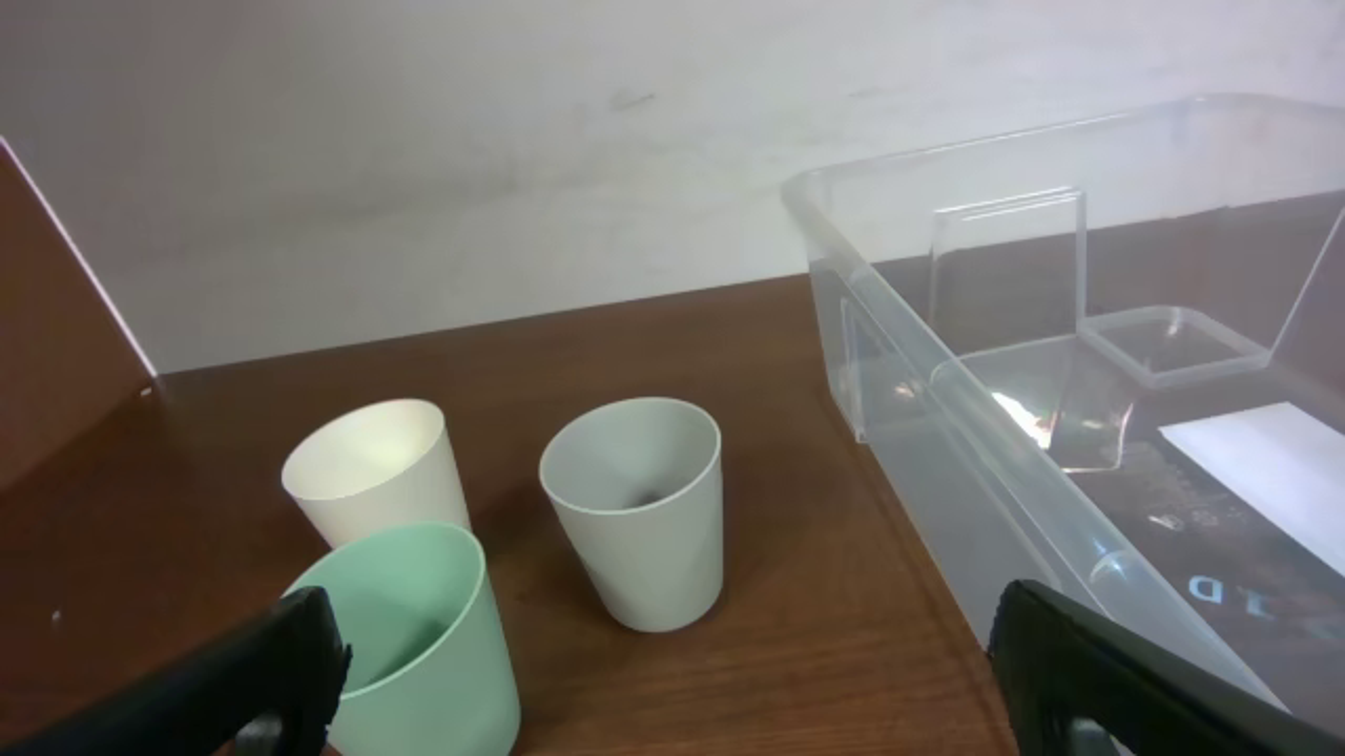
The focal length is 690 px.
Operator: Suppose the fingers open to 5 inches. Is the white cup near (633, 484) too wide to slip between them? Return JSON.
Robot: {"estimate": false}
Operator: Judging by depth from the camera, is the mint green plastic cup near (431, 694) farther or closer than the white cup near (633, 484)? Return JSON.
Robot: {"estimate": "closer"}
Operator: Judging by the image, which way, down or up, should the mint green plastic cup near (431, 694) go to reach the container near (1077, 271)? Return JSON.
Robot: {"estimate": "up"}
